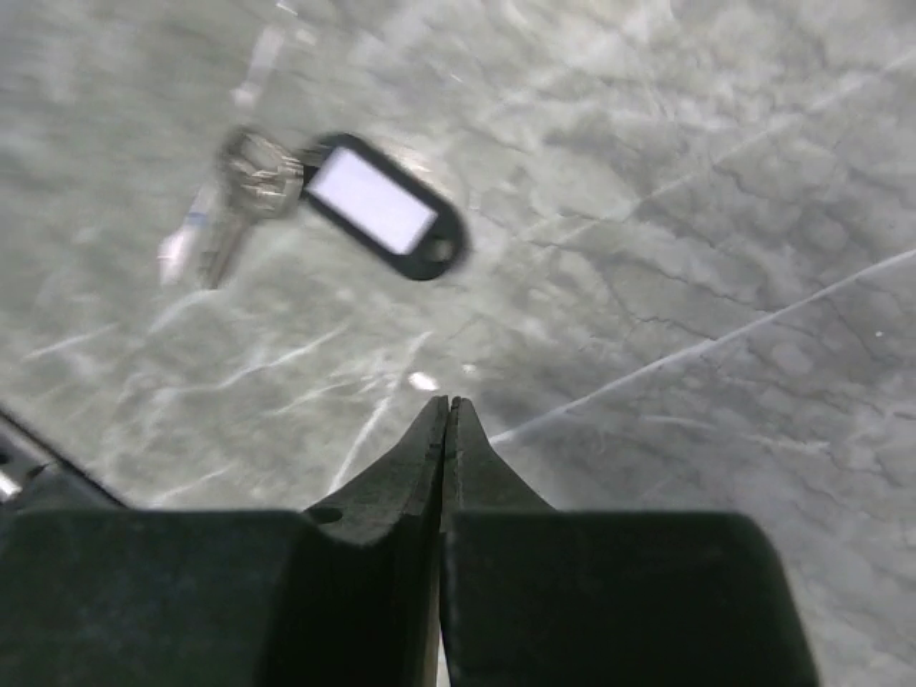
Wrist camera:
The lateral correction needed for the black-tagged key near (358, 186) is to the left.
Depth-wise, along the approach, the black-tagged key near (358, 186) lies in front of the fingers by 47 mm.
